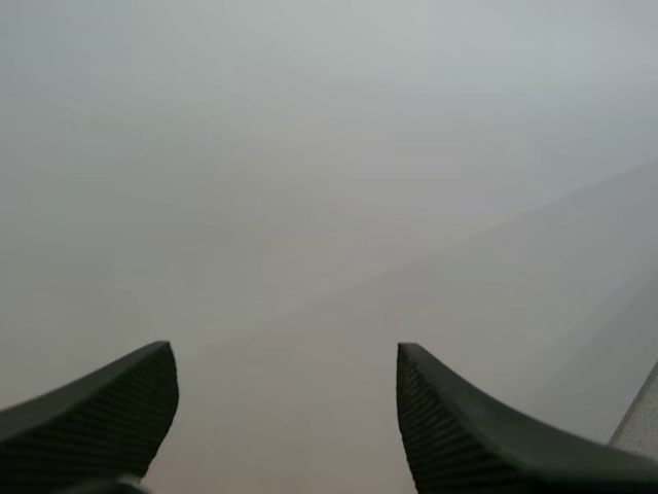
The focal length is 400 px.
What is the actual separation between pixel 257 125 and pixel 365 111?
0.09 metres

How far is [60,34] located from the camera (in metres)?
0.31

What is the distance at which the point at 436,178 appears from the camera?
1.202ft

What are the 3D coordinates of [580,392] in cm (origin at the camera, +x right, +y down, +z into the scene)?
(30.0, 17.1, 47.6)

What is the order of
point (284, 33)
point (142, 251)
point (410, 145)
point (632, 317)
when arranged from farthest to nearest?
point (632, 317), point (142, 251), point (410, 145), point (284, 33)

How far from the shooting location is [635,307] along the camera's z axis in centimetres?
43.4

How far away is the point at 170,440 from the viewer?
0.49 metres

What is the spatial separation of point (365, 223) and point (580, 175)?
0.21 metres

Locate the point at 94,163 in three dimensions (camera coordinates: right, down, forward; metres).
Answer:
(-0.213, -0.079, 0.355)

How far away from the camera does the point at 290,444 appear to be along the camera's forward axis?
0.49 meters

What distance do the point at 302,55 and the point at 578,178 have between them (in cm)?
27.6

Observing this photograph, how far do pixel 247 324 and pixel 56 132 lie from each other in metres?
0.25

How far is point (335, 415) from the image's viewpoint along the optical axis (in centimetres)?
47.7

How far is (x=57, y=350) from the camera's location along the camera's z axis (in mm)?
443

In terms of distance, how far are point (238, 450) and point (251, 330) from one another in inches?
7.15

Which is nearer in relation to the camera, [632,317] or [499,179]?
[499,179]

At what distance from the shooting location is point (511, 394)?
472mm

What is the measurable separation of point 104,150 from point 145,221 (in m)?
0.07

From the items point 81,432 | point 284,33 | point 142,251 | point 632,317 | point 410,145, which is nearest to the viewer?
point 81,432

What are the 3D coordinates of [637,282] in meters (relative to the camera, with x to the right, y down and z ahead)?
(0.328, 0.034, 0.422)

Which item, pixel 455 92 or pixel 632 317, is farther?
pixel 632 317

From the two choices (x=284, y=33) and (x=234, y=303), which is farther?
(x=234, y=303)

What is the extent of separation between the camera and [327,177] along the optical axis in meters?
0.36
